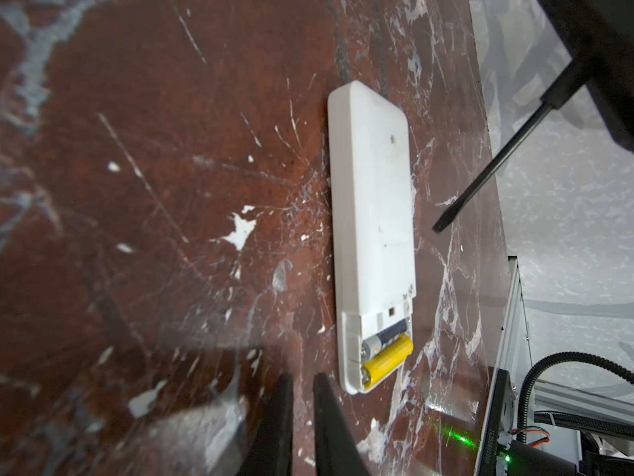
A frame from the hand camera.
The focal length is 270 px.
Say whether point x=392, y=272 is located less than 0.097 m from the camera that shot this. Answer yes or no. no
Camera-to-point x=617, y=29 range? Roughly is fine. Depth: 0.09 m.
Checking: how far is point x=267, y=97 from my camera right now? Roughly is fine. 0.10 m from the camera.
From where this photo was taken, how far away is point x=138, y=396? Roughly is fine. Around 0.06 m.
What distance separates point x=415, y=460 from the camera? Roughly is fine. 0.18 m or so.
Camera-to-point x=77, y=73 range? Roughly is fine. The camera is 0.06 m from point x=77, y=73.
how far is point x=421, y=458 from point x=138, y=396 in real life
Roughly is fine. Around 0.19 m.
